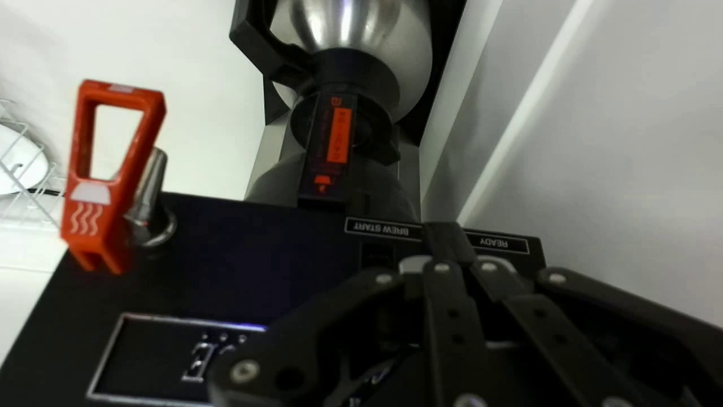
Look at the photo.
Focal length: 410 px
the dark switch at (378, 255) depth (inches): 7.4
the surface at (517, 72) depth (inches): 15.5
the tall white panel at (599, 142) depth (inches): 11.0
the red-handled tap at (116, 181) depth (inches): 5.5
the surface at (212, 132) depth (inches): 25.1
